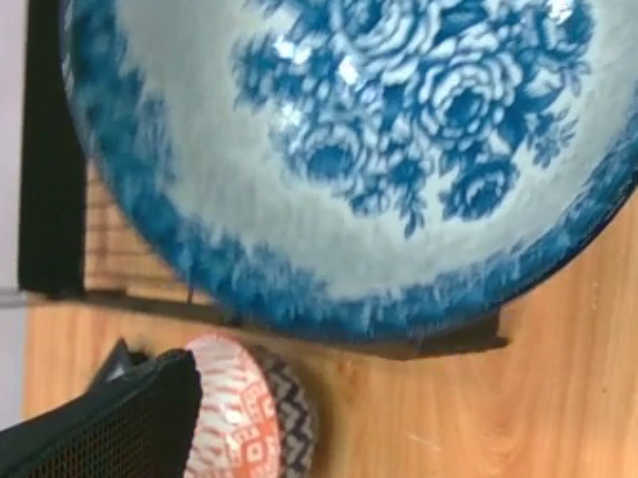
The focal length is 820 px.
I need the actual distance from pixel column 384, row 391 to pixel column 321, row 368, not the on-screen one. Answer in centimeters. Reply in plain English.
I'd say 5.3 cm.

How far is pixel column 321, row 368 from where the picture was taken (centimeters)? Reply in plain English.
It's about 49.1 cm away.

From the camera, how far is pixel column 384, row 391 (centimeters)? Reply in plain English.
45.1 cm or so.

